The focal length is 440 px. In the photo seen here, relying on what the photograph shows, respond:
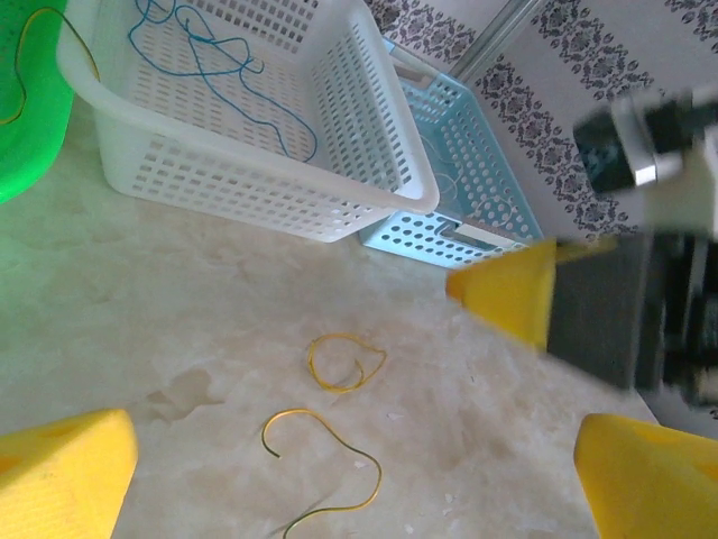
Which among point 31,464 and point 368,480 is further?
point 368,480

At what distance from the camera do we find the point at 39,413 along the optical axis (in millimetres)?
220

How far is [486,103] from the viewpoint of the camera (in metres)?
0.820

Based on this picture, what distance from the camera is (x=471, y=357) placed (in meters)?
0.439

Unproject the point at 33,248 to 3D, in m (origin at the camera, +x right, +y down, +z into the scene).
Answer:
(-0.190, -0.015, 0.261)

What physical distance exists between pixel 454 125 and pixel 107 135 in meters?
0.496

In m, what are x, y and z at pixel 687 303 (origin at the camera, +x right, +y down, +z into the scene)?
(0.122, 0.011, 0.158)

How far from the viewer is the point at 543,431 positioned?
17.33 inches

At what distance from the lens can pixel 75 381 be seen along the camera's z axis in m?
0.237

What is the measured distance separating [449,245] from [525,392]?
0.174m

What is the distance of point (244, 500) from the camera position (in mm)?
252

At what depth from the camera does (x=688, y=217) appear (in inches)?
7.34

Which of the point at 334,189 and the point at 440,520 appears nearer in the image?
the point at 334,189

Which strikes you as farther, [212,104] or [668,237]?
[212,104]

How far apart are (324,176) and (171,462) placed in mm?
189

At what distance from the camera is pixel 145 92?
0.372 metres

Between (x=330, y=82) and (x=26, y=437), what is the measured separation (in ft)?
1.600
